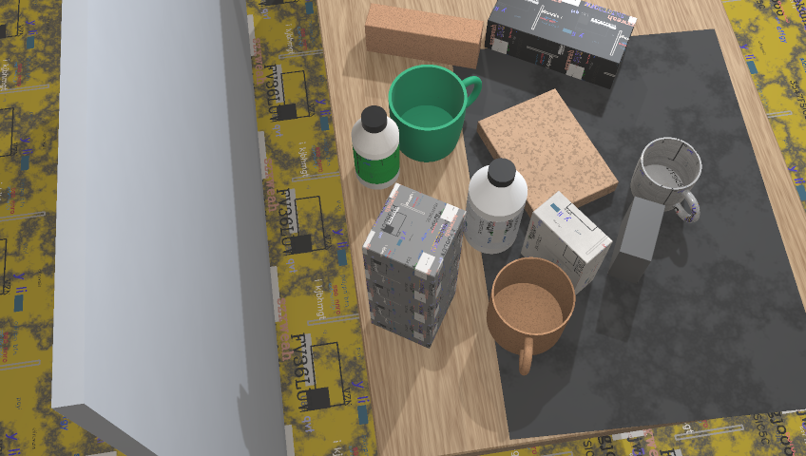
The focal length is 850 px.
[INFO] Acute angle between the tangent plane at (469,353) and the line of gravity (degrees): 90
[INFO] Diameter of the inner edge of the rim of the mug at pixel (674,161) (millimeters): 68
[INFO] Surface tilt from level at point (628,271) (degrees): 90
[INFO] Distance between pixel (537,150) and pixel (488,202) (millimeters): 168
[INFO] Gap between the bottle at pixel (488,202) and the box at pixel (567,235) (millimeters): 15
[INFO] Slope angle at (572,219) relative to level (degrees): 0
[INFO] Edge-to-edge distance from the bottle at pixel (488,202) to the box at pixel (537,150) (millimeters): 18
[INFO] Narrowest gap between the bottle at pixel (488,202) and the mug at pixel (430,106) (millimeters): 77
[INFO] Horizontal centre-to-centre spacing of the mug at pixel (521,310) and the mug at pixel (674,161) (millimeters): 248
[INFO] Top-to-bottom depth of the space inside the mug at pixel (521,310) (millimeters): 73
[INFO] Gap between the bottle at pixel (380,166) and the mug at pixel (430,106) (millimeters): 6
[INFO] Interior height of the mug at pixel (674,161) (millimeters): 60
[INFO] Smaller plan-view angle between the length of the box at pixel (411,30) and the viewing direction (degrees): 77
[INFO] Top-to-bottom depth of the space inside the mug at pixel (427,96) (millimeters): 78
